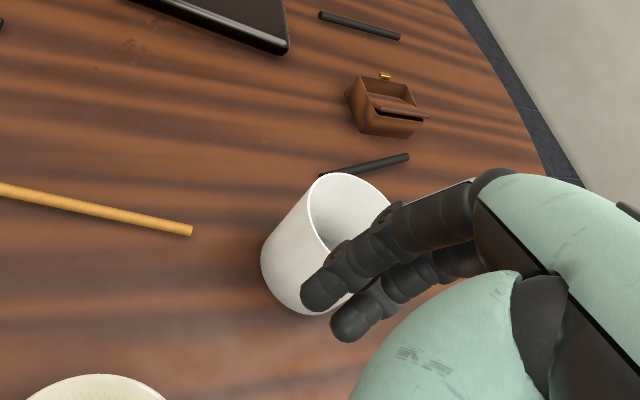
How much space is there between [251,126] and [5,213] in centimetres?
26.3

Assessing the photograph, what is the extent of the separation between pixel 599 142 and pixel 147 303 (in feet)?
9.091

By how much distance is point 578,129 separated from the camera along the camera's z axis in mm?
2774

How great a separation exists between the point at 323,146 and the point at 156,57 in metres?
0.208

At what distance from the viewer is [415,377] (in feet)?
0.253

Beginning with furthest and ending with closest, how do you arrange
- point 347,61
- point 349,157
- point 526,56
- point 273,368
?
1. point 526,56
2. point 347,61
3. point 349,157
4. point 273,368

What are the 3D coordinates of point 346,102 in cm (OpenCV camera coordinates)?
(3.5, -12.9, 70.5)

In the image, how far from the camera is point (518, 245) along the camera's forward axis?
0.287 ft

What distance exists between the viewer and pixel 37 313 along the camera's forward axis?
1.210ft

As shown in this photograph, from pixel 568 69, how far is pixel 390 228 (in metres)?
3.054

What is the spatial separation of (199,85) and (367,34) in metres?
0.359

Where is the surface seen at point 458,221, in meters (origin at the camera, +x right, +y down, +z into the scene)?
(0.032, 0.005, 0.125)

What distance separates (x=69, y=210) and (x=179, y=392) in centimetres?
16.4

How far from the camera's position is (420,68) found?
870mm

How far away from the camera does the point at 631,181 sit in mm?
2563

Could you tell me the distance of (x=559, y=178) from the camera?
2631 mm

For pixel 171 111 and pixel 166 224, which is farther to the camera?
pixel 171 111

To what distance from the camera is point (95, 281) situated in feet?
1.319

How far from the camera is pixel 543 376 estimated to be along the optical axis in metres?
0.071

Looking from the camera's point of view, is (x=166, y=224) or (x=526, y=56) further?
(x=526, y=56)

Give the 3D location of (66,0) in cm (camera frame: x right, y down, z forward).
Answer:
(-25.6, -20.1, 53.8)

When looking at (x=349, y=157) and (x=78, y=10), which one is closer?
(x=78, y=10)

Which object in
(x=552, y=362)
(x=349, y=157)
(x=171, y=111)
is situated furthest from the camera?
(x=349, y=157)
